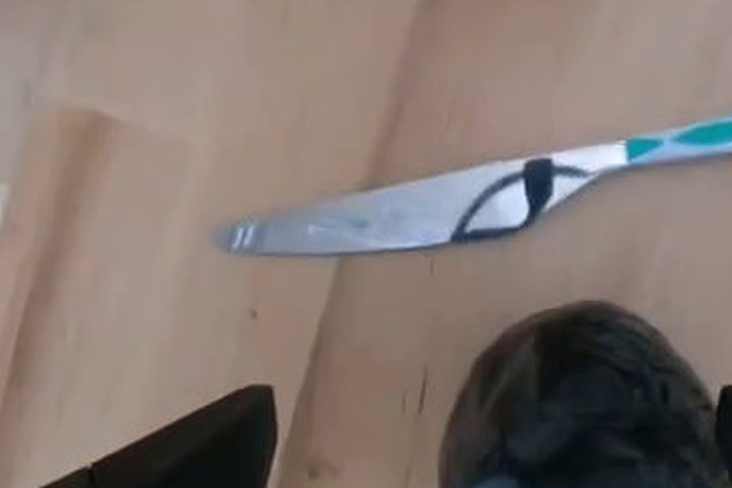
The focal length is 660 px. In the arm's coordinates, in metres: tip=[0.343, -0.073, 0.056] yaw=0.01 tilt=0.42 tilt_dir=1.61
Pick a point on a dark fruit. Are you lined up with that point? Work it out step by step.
Dark fruit: at (585, 448)
Where the gripper would land: (497, 412)
Gap right in the picture ≈ 0.016 m
Gap up in the picture ≈ -0.006 m
Picture right, in the arm's axes = (cos(yaw), sin(yaw)) = (cos(0.01), sin(0.01)) = (1.000, 0.010)
Picture up, in the arm's axes = (-sin(yaw), cos(yaw)) = (-0.010, 1.000)
Move = gap right × picture right + gap up × picture up = 0.016 × (1.000, 0.010) + (-0.006) × (-0.010, 1.000) = (0.016, -0.006) m
New position = tip + move = (0.343, -0.073) + (0.016, -0.006) = (0.359, -0.079) m
Length of the move = √(0.016² + (-0.006)²) = 0.017 m
Lined up (within 0.02 m)? 0.017 < 0.02, so yes
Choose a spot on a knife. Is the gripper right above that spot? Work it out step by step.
Knife: at (640, 160)
Where the gripper would land: (497, 412)
Gap right in the picture ≈ 0.040 m
Gap up in the picture ≈ 0.060 m
Picture right, in the arm's axes = (cos(yaw), sin(yaw)) = (cos(0.01), sin(0.01)) = (1.000, 0.010)
Picture up, in the arm's axes = (-sin(yaw), cos(yaw)) = (-0.010, 1.000)
Move = gap right × picture right + gap up × picture up = 0.040 × (1.000, 0.010) + 0.060 × (-0.010, 1.000) = (0.039, 0.060) m
New position = tip + move = (0.343, -0.073) + (0.039, 0.060) = (0.382, -0.013) m
Length of the move = √(0.039² + 0.060²) = 0.072 m
Lined up (within 0.02 m)? 0.072 ≥ 0.02, so no
